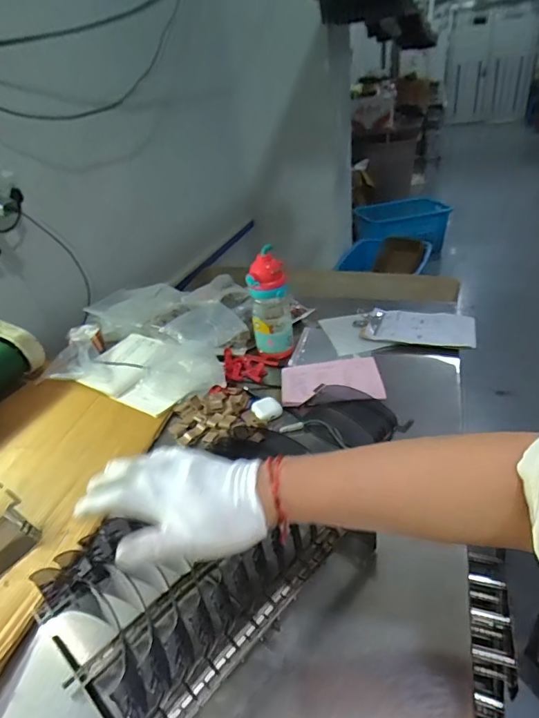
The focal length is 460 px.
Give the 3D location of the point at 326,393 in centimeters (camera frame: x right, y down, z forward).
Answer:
(9.6, 5.9, 76.7)

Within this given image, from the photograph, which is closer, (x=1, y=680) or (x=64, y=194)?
(x=1, y=680)

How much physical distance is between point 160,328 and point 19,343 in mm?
255

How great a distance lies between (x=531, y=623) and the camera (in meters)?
1.07

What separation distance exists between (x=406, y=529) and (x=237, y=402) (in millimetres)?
437

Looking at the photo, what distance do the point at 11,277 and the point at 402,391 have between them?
92.8cm

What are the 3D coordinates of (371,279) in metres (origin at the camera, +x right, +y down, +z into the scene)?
(0.388, -0.301, 1.732)

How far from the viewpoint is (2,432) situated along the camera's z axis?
0.77 m

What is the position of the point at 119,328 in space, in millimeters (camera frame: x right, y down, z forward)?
(-335, -67, 1018)

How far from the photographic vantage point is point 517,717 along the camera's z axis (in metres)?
1.00

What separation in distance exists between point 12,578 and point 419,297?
1622 mm

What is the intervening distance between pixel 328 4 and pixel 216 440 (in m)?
1.31

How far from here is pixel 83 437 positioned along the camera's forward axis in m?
0.75

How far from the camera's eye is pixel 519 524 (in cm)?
33.7

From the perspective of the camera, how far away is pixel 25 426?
0.78 meters

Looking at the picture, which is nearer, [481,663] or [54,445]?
[54,445]

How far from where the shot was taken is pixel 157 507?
14.34 inches

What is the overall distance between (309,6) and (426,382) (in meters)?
1.25

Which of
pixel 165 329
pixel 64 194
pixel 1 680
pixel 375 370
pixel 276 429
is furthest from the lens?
pixel 64 194

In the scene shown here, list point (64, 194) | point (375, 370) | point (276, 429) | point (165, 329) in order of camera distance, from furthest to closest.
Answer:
1. point (64, 194)
2. point (165, 329)
3. point (375, 370)
4. point (276, 429)

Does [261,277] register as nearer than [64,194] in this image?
Yes

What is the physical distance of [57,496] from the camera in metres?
0.65

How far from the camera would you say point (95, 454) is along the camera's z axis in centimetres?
71.3
